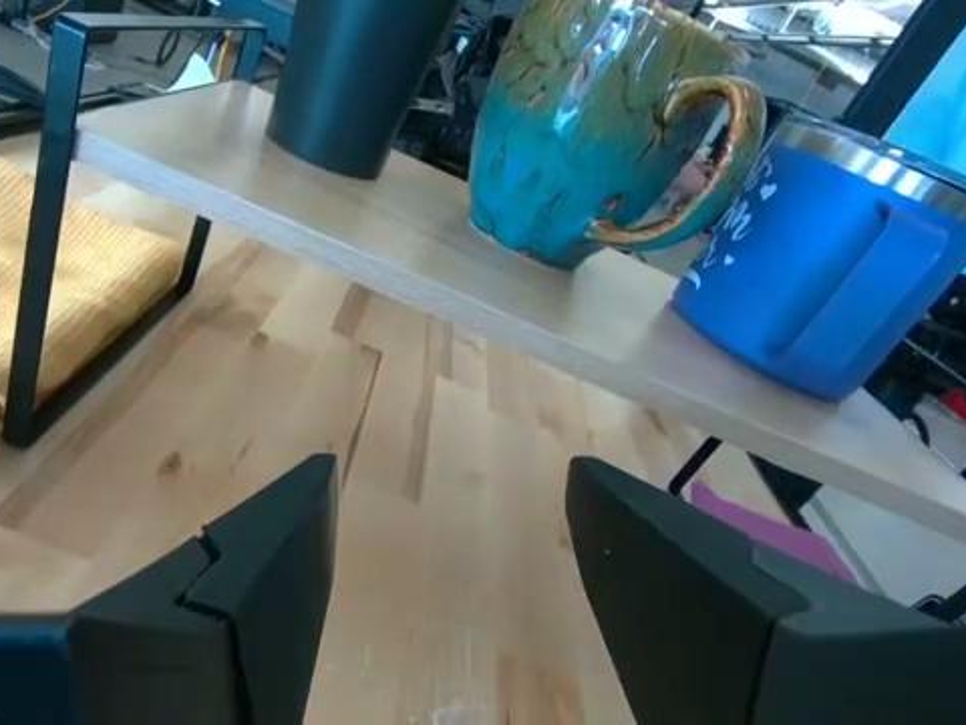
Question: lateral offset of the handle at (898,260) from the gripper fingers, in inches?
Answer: 8.1 inches right or so.

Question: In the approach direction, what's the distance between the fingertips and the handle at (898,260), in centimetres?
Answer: That'd be 18.0 centimetres.

